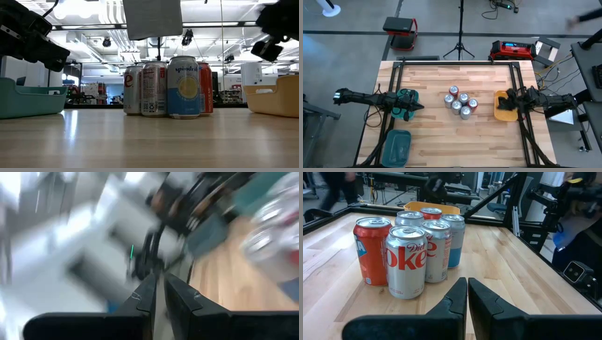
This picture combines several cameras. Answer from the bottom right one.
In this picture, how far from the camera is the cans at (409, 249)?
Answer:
roughly 21.7 centimeters
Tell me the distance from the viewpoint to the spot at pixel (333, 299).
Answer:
roughly 25.3 centimeters
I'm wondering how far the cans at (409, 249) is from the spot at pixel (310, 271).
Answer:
roughly 24.3 centimeters
